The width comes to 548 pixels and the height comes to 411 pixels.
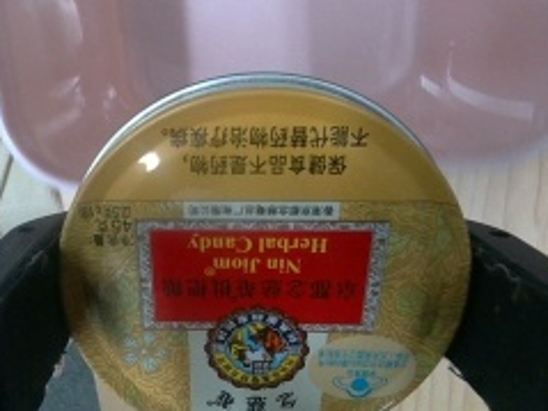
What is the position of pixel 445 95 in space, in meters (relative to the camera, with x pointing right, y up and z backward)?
(0.083, 0.054, -0.259)

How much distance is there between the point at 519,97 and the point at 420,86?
48 millimetres

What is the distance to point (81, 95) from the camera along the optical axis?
0.247m

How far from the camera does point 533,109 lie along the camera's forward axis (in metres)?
0.263

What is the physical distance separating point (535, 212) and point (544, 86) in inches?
2.53

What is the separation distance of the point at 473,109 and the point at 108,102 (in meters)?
0.182

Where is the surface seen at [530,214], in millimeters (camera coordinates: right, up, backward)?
(132, -5, -280)

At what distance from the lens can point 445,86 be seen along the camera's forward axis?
0.257 meters

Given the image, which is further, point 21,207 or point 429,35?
point 21,207

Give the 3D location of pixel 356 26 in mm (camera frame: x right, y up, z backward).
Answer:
(38, 85, -248)

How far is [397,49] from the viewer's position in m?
0.251

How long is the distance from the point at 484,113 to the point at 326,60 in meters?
0.082

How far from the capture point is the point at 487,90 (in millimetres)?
259

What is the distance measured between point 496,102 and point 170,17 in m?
0.164

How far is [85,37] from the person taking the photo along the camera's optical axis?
24.0cm

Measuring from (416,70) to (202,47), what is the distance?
4.10 inches

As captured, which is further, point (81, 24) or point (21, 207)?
point (21, 207)

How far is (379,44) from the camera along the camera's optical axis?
25.1 cm

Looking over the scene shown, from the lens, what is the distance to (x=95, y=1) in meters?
0.236

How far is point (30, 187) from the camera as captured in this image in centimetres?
29.3
